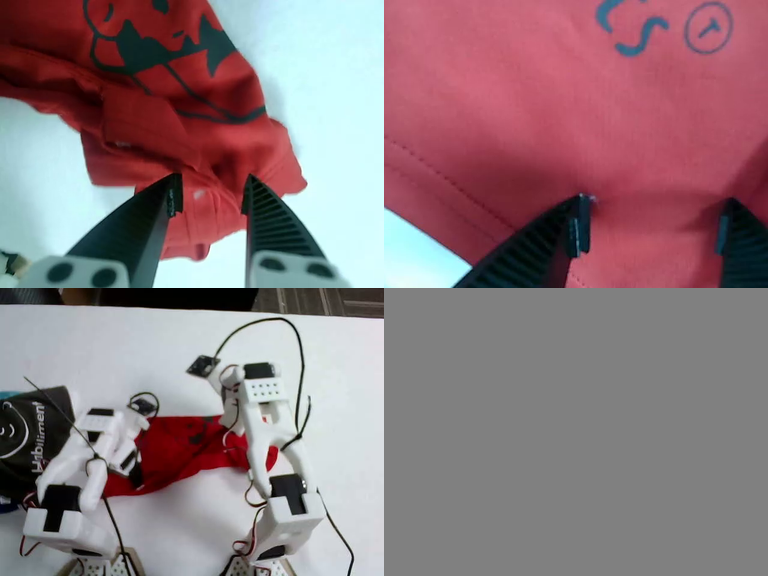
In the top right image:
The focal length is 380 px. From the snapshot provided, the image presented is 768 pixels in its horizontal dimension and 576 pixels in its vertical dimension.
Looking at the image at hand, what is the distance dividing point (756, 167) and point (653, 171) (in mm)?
32

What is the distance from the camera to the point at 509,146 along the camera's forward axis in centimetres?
10.9

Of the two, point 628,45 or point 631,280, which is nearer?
point 628,45

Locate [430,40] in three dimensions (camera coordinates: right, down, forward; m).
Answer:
(-0.034, -0.024, 0.093)

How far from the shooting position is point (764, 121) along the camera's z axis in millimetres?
108

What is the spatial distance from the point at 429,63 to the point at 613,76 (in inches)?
1.79

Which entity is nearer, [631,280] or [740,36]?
[740,36]

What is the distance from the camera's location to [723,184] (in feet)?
0.38

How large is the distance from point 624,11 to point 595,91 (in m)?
0.02

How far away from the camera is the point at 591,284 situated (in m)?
0.13

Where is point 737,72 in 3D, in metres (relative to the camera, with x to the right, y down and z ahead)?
(0.042, -0.019, 0.099)

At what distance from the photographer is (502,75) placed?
9.9cm

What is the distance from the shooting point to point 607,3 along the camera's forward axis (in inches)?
3.54

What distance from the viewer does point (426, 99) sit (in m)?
0.10

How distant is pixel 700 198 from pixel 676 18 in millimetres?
57

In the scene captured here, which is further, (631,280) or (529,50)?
(631,280)

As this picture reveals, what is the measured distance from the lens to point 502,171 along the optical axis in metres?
0.11

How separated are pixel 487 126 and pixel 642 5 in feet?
0.17

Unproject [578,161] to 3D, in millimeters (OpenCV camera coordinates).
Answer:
(1, 5, 112)

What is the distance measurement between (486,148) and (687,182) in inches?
2.38

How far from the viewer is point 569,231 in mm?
112
